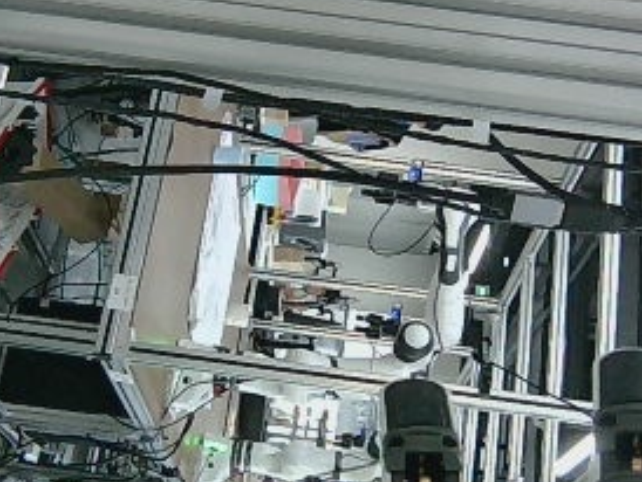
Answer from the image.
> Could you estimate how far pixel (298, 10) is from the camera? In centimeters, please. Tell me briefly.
Along the camera's viewing axis, pixel (298, 10) is 52.5 cm out.
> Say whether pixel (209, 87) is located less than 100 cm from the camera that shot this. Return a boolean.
True
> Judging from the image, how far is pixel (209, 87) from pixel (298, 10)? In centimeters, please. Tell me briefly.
From pixel (209, 87) to pixel (298, 10) it is 5.6 cm.
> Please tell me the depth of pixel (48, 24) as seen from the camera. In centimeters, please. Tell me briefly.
The range from the camera to pixel (48, 24) is 52.7 cm.
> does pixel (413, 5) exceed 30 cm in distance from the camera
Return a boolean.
True
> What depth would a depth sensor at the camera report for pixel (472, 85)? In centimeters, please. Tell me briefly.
The photo places pixel (472, 85) at a depth of 51.9 cm.
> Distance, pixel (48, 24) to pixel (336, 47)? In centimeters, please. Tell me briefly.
The estimated distance from pixel (336, 47) to pixel (48, 24) is 13.8 cm.
